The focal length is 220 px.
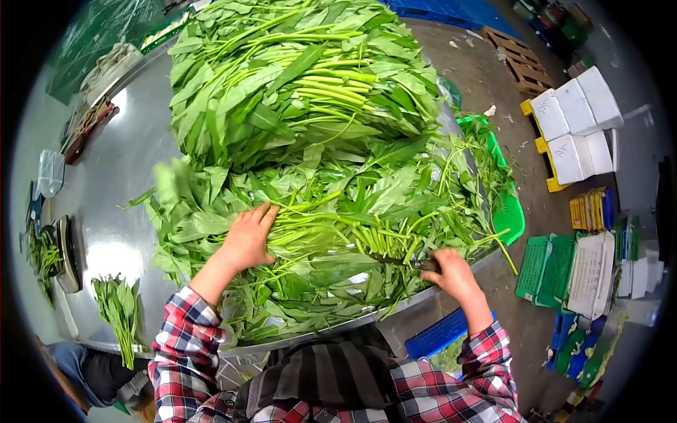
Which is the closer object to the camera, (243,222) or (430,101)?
(430,101)

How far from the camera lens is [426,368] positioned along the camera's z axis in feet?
0.670

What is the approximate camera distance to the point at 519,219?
1.050 metres

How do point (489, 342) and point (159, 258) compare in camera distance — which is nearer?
point (489, 342)

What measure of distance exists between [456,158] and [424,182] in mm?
149

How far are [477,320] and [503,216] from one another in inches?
48.82

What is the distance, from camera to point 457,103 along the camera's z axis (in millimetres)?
882

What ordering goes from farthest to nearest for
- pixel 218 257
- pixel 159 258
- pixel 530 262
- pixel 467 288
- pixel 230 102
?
pixel 530 262 > pixel 159 258 > pixel 467 288 > pixel 218 257 > pixel 230 102

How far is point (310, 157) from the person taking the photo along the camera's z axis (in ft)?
1.241

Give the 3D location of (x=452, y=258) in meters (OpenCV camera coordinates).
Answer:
(0.216, 0.092, 0.385)

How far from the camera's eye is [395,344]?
118.1 centimetres

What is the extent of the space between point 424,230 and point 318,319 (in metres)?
0.299

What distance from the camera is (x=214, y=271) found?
0.894 ft

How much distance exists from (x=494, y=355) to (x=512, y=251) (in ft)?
4.472

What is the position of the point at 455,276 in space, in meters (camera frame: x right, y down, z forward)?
(0.211, 0.121, 0.357)

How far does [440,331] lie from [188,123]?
4.714 ft

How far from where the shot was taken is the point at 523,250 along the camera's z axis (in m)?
1.258

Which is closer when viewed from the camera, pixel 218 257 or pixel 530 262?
pixel 218 257

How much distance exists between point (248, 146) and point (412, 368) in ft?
1.295

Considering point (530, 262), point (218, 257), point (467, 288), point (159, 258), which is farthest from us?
point (530, 262)

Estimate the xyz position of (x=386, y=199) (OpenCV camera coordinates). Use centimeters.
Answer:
(8.6, -2.5, 42.4)

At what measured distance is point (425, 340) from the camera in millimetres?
1077

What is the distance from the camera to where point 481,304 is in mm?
315
